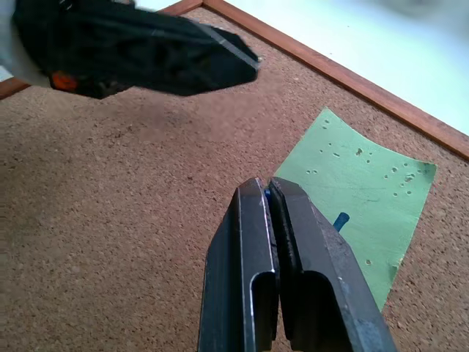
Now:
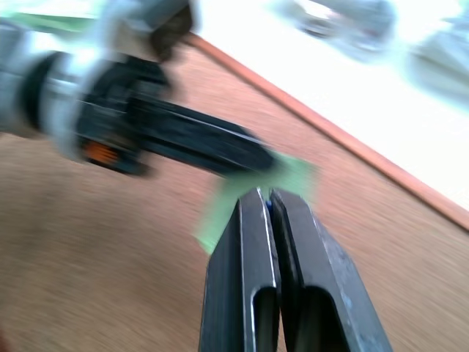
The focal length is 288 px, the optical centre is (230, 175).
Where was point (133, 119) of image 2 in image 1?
moved
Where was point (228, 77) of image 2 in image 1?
[264, 51]
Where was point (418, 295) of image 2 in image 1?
out of view
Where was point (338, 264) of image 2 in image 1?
on the gripper
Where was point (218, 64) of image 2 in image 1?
[252, 38]
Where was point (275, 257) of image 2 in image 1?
on the gripper
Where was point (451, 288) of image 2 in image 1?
out of view
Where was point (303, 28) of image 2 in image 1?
out of view
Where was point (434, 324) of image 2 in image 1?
out of view
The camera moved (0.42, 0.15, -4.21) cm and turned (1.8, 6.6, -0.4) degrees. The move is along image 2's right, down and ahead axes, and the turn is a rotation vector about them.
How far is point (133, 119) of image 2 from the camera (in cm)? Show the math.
Match in image 1: it moved, so can't triangulate
Depth by eye ≈ 13.6 cm
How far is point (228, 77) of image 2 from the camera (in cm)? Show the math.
Match in image 1: (264, 51)
Lens distortion: small
With the camera's turn undone = (264, 51) rotated by (-1.8, -6.6, 0.4) degrees = (231, 63)
Parallax in y = 63 - 77 = -14 px
Pixels from centre = 63 - 175 = -112 px
Depth = (focal length × move down - pixels from centre × move ahead) / parallax = (288 × 0.15 - (-112) × (-4.21)) / (-14) = (43.2 - 471.52) / (-14) = -428.32 / (-14) = 30.6 cm
